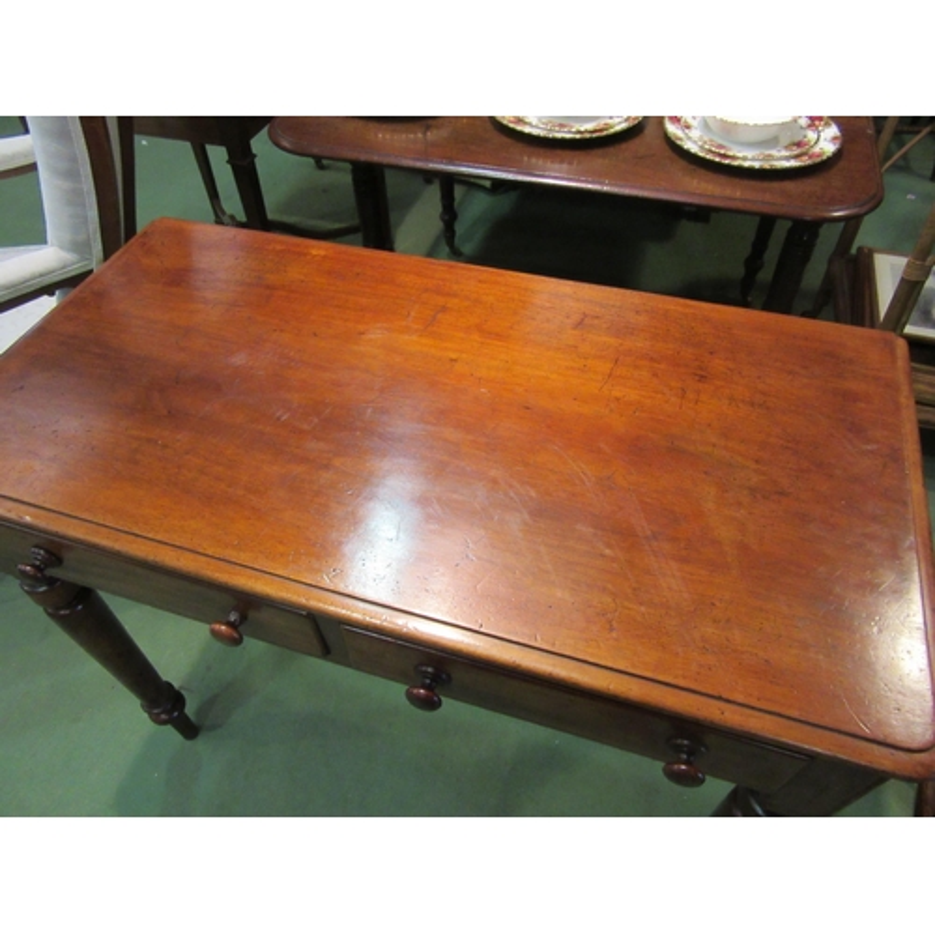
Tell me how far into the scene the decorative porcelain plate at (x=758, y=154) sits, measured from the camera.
46.7 inches
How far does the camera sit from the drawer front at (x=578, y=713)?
29.9 inches
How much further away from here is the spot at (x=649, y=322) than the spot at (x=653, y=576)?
7.8 inches
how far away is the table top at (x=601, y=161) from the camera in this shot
48.2 inches
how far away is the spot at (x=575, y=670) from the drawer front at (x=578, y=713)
3.2 inches
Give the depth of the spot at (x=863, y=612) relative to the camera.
28.5 inches
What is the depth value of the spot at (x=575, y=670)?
27.7 inches
